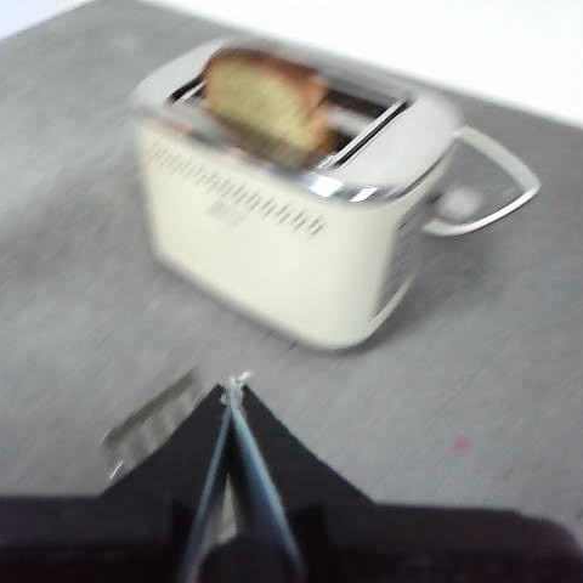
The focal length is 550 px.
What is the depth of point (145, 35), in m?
0.938
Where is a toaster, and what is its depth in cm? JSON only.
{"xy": [305, 245], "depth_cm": 40.2}
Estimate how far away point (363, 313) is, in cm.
44.4
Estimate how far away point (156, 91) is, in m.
0.440
